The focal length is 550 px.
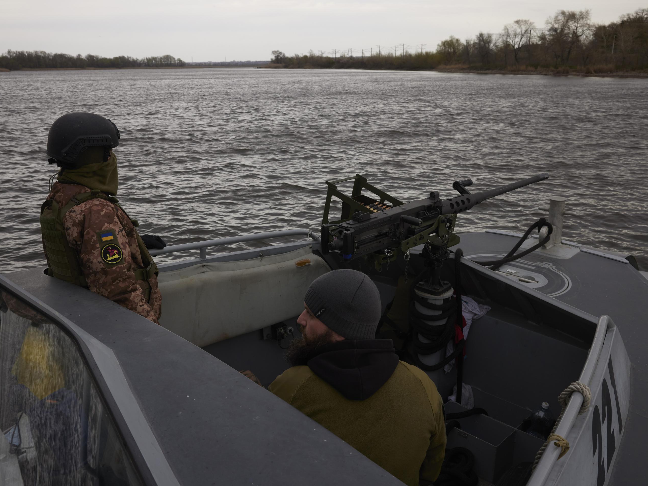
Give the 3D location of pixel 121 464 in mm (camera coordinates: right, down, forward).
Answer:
(-398, 435, 1073)

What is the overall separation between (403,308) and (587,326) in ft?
4.05

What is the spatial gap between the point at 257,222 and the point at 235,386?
11166 millimetres

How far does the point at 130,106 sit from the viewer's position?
136ft

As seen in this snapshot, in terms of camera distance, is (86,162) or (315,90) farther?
(315,90)

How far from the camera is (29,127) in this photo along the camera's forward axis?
27.3 m

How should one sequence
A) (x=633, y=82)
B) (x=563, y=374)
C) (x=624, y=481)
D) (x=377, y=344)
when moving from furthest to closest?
(x=633, y=82), (x=563, y=374), (x=624, y=481), (x=377, y=344)

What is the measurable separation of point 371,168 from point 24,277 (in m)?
16.5

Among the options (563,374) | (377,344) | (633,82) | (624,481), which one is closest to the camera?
(377,344)

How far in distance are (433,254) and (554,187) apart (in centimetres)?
1439

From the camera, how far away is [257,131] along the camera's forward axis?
2728cm

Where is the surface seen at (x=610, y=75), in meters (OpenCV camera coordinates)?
(38.69, -22.61, 75.55)

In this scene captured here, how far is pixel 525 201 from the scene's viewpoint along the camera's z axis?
15167mm

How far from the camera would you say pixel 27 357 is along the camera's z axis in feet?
4.57

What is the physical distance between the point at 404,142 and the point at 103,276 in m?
22.5

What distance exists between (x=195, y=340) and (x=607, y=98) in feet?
157

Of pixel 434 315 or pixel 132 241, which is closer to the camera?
pixel 132 241

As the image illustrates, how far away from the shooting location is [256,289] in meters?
3.92

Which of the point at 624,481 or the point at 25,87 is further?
the point at 25,87

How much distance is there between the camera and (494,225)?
42.9ft

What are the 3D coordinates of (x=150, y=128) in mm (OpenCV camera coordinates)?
(-8908, -5857, 28007)

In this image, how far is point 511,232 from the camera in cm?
744

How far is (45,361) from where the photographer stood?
1377 millimetres
